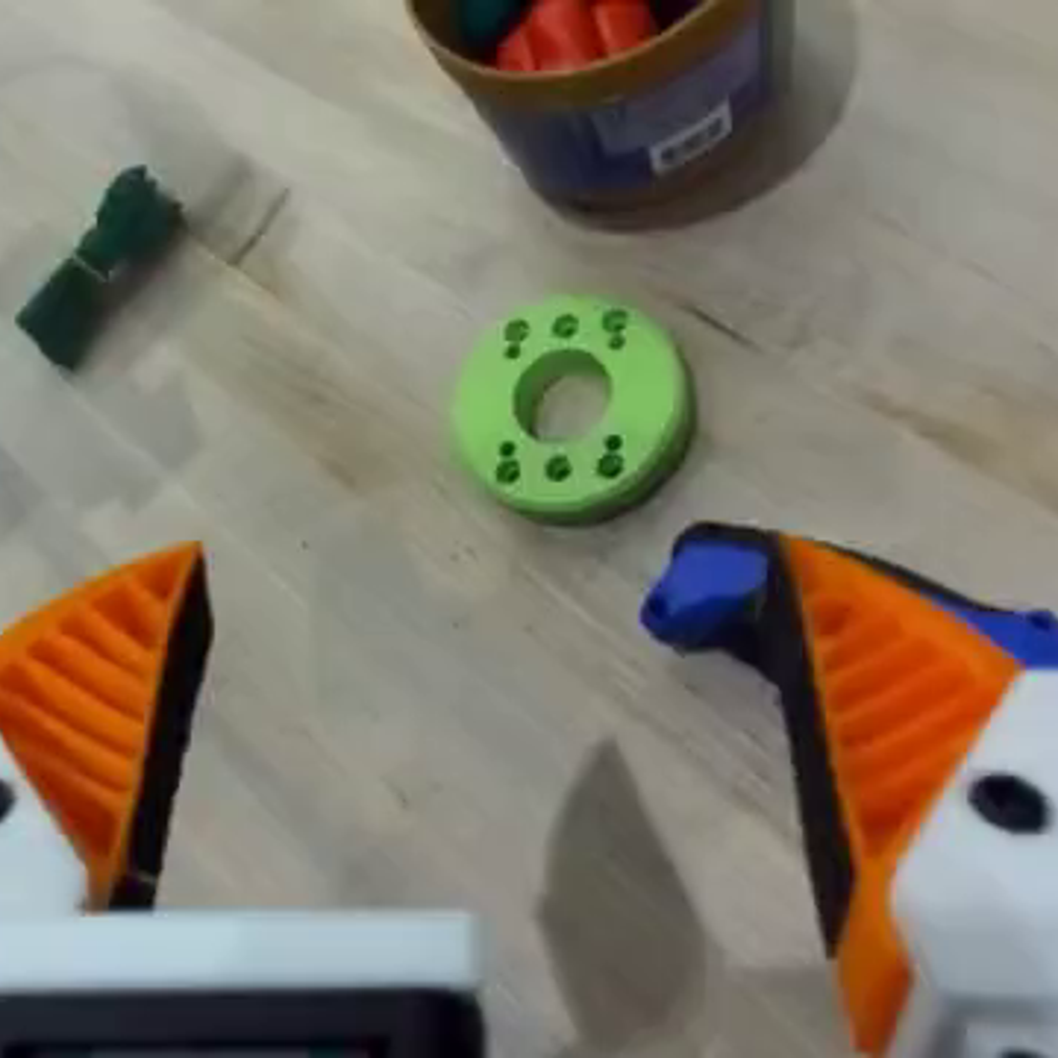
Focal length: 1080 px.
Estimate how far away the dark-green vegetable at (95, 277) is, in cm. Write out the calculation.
Physical span ≈ 9.6 cm
Edges: (43, 351), (161, 186)
Span in the image = sqrt((161 - 43)^2 + (351 - 186)^2) = 203 px
Distance from the camera = focal length * physical span / span in the image = 1080 * 9.6 / 203 = 51.1 cm
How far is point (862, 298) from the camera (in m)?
0.387
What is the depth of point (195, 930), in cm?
9.8
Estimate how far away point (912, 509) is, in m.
0.357
